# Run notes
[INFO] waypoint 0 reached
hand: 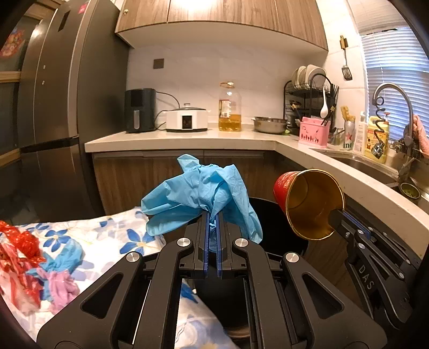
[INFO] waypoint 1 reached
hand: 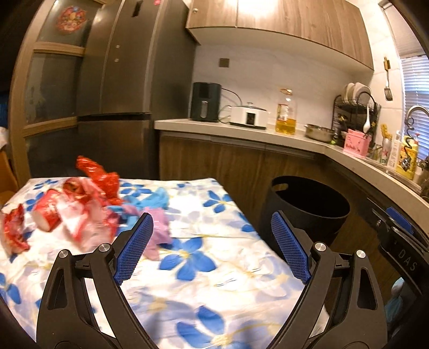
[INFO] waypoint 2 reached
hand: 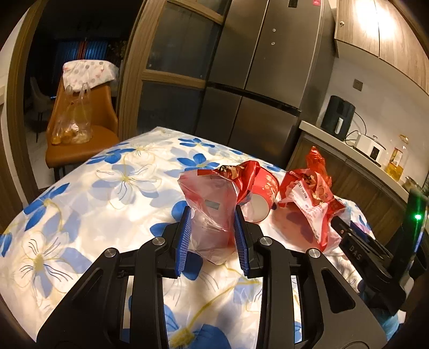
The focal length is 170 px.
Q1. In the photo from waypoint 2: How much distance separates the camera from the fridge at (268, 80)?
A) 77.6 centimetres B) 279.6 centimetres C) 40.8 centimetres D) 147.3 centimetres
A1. A

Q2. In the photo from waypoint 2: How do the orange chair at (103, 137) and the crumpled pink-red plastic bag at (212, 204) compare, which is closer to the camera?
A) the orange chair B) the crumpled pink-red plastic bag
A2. B

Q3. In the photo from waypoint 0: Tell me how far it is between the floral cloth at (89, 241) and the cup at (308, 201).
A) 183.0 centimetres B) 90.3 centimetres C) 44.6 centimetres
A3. C

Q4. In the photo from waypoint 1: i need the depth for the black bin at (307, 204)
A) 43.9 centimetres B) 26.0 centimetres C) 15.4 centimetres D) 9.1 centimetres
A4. A

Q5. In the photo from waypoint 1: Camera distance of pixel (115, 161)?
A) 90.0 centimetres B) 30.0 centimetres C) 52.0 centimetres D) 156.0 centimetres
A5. A

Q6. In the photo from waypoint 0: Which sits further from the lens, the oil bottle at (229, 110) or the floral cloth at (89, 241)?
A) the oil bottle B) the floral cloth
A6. A

